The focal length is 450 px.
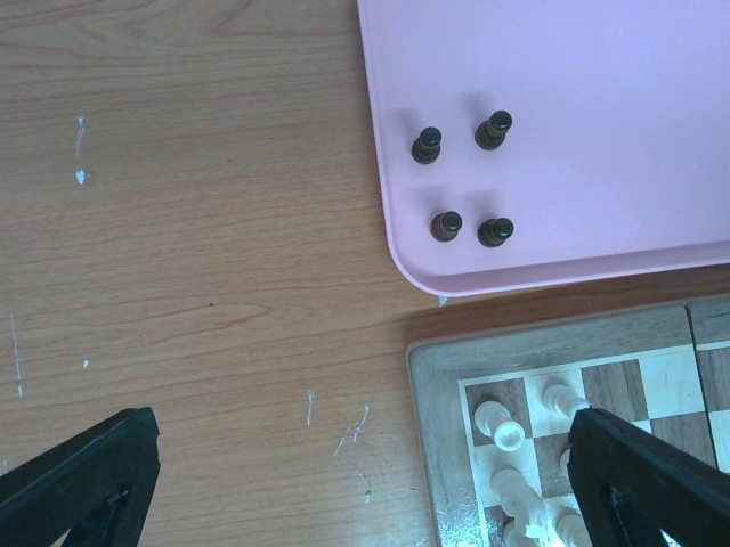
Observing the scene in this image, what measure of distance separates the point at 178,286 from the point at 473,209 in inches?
6.79

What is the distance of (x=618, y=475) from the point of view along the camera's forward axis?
0.077 meters

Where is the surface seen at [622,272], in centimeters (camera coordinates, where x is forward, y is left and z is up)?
(23.5, -13.9, 0.2)

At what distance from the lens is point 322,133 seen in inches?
10.05

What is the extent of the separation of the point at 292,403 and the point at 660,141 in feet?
0.838

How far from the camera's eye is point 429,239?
249 millimetres

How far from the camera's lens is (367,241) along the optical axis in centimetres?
25.2

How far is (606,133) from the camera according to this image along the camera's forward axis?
9.89 inches

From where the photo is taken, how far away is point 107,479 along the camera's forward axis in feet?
0.254

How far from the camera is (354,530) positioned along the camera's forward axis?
0.244 metres

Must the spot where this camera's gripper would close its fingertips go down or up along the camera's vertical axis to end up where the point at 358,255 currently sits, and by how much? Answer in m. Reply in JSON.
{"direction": "up", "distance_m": 0.046}

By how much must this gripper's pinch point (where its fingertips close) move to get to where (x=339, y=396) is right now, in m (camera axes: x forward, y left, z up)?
(0.153, 0.013, -0.033)

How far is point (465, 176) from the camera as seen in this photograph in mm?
251

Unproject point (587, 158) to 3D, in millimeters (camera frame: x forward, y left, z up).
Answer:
(251, -129, 66)

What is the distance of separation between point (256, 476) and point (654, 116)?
30.3cm

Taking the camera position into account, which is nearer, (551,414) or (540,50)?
(551,414)

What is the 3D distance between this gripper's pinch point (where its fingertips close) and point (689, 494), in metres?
0.056

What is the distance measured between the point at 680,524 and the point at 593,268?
0.199m

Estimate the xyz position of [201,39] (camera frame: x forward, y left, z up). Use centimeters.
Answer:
(25.8, 9.3, 13.8)

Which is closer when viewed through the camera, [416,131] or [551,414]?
[551,414]

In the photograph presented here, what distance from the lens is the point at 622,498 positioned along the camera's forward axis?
0.262ft

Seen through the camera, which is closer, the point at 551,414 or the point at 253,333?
the point at 551,414

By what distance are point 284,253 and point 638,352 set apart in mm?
192

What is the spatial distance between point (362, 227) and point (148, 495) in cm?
18.2

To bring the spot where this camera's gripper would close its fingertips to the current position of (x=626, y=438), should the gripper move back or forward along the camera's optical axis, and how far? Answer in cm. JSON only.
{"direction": "back", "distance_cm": 2.0}
